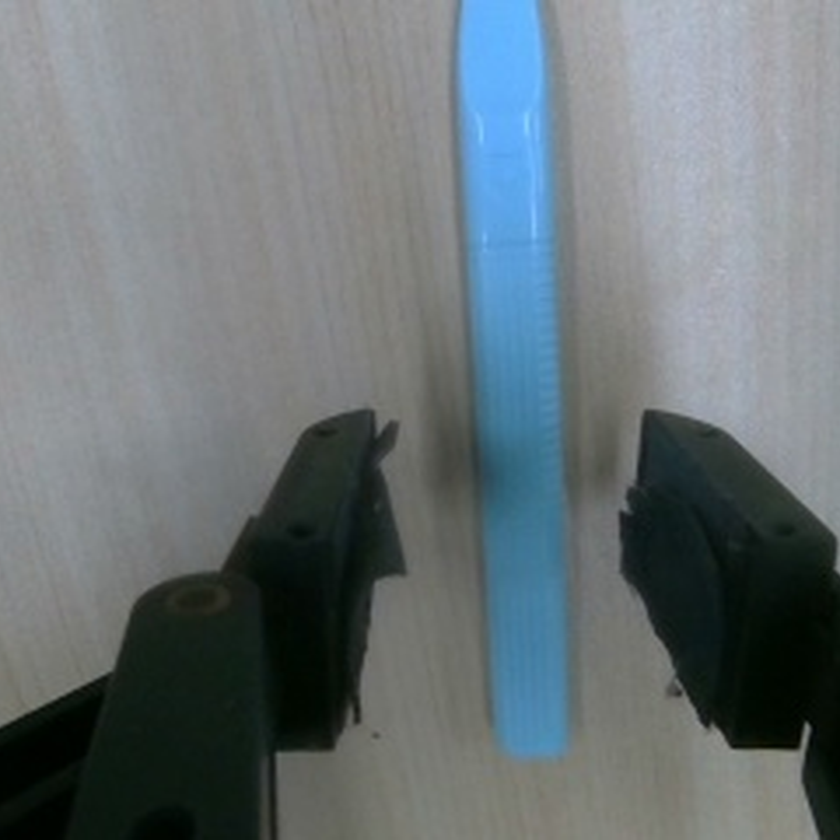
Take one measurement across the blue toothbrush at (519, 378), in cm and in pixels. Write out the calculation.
True size ≈ 1.3 cm
Endpoints: (474, 381), (558, 377)
Apparent size = √((558 − 474)² + (381 − 377)²) = 84 px
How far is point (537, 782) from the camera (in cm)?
14.5
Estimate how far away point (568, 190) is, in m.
0.112
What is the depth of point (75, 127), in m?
0.113
